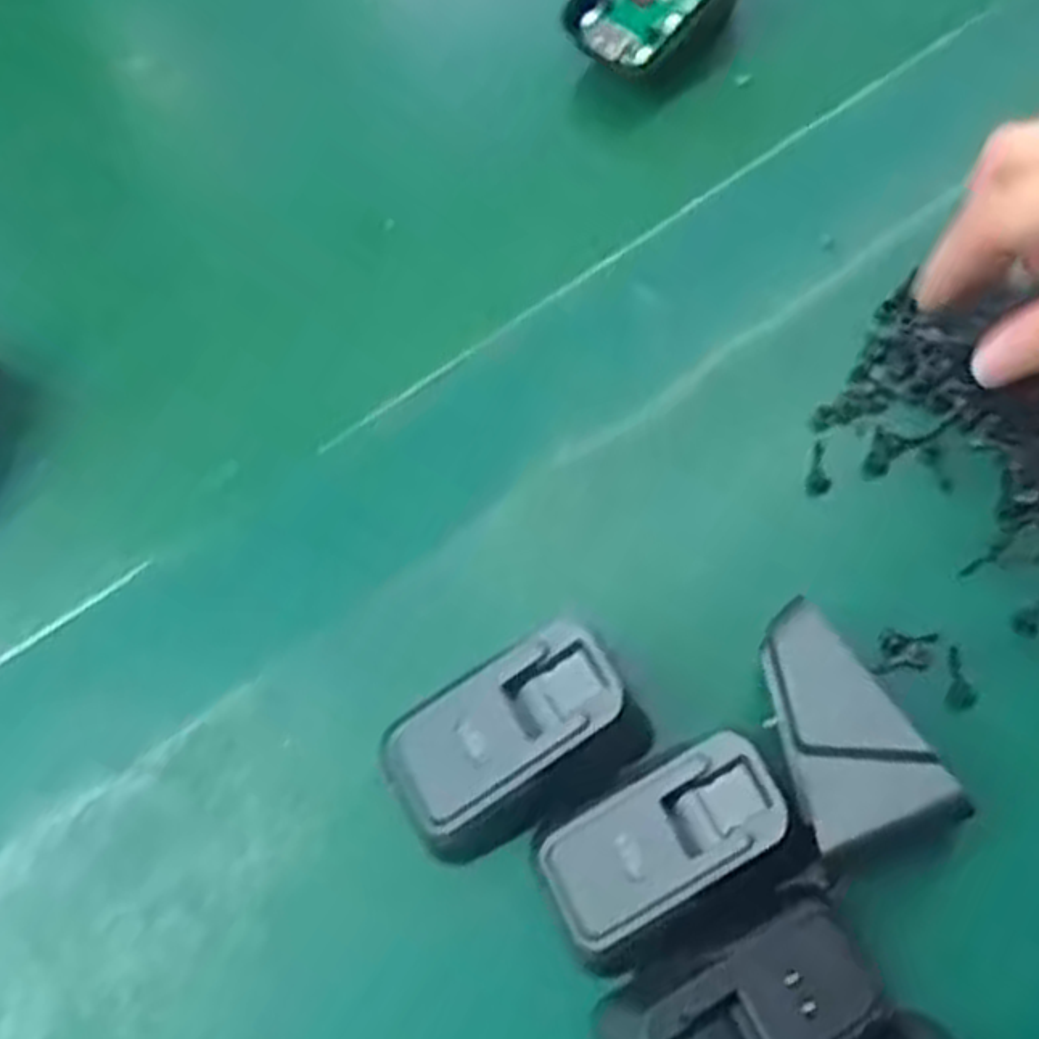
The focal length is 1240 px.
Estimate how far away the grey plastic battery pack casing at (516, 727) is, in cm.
32.5
